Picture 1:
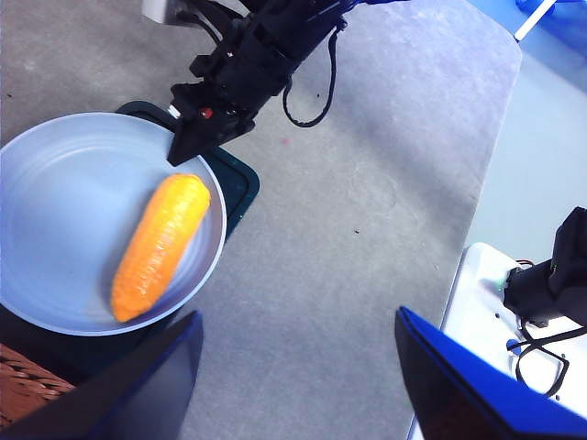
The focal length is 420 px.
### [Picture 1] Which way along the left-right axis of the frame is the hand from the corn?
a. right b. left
a

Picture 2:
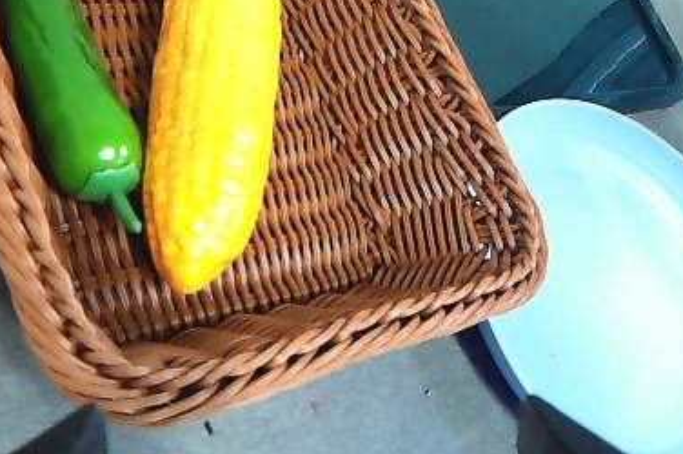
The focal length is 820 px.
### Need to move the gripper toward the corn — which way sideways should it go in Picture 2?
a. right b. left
b

